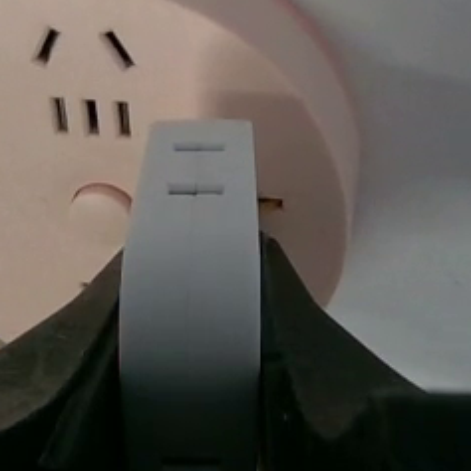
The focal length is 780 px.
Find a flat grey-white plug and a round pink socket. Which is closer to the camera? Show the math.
Flat grey-white plug: at (193, 358), depth ≈ 8.9 cm
Round pink socket: at (28, 150), depth ≈ 15.4 cm
Depths: 8.9 < 15.4
Answer: flat grey-white plug
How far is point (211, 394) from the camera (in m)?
0.091
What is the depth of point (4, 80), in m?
0.148
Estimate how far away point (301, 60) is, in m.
0.149
